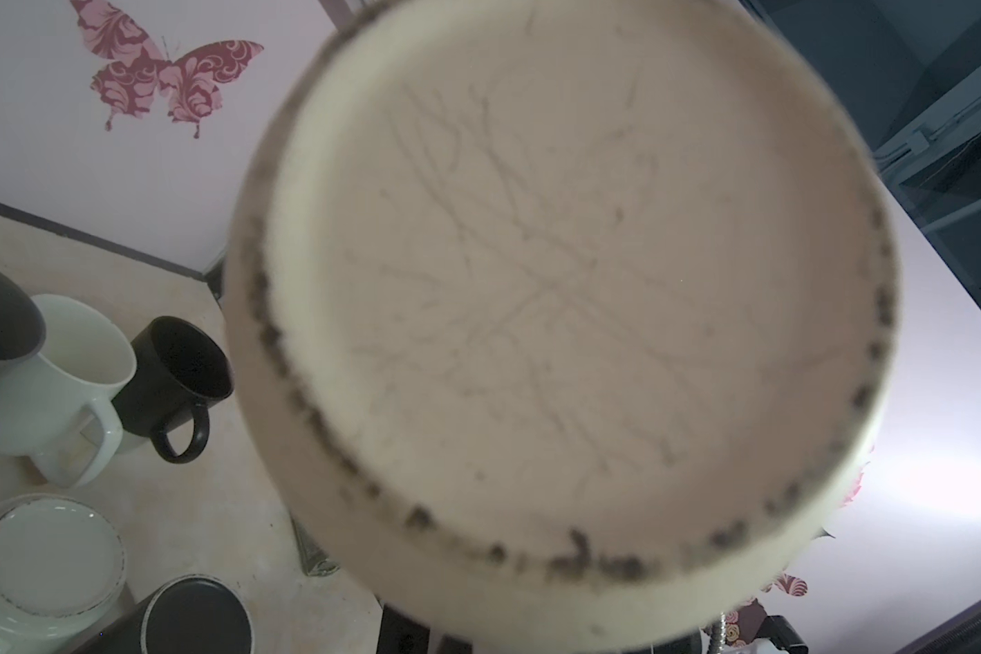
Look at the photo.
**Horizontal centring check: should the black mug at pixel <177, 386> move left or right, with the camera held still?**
right

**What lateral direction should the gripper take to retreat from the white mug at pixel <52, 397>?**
right

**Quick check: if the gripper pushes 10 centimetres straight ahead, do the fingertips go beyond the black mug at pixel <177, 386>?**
no

